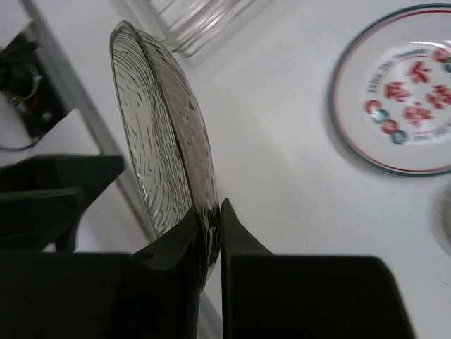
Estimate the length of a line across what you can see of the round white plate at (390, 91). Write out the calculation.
Actual size ≈ 18.9 cm
Opposite edges: (389, 15), (389, 172)
Apparent size = 172 − 15 = 157 px
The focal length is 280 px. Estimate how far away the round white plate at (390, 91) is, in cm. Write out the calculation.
Distance = focal length × actual size / apparent size = 280 × 18.9 / 157 = 33.7 cm
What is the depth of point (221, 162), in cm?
42.8
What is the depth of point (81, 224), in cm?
50.5
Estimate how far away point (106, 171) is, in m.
0.238
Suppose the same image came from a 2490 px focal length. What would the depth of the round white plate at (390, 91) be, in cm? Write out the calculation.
Distance = focal length × actual size / apparent size = 2490 × 18.9 / 157 = 299.8 cm
